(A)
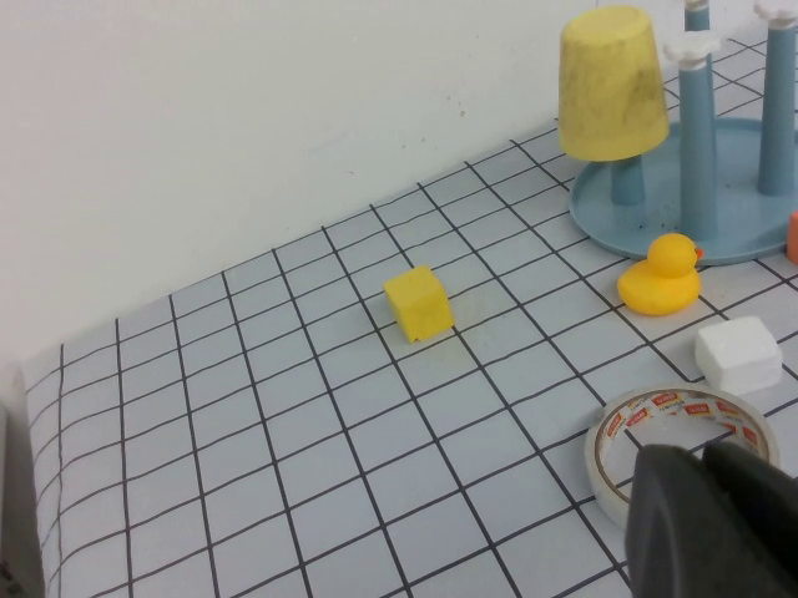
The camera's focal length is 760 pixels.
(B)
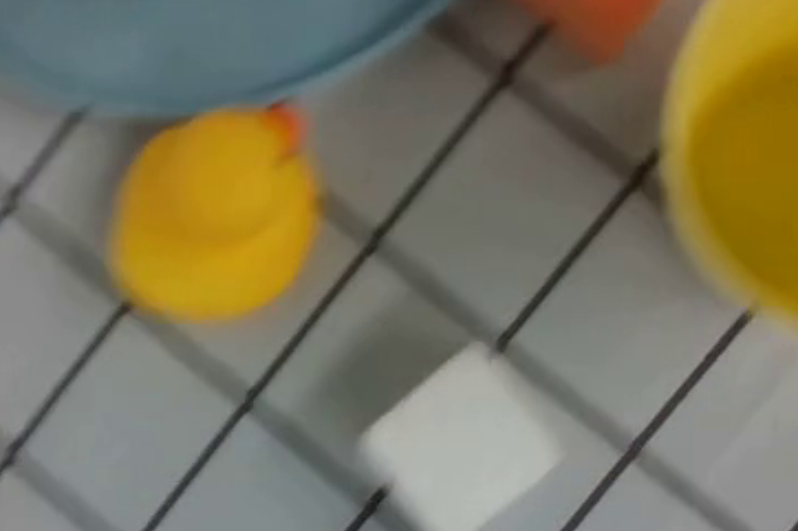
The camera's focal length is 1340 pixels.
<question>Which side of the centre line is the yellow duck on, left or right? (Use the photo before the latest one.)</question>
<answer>right</answer>
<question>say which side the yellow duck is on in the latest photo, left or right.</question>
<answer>left</answer>
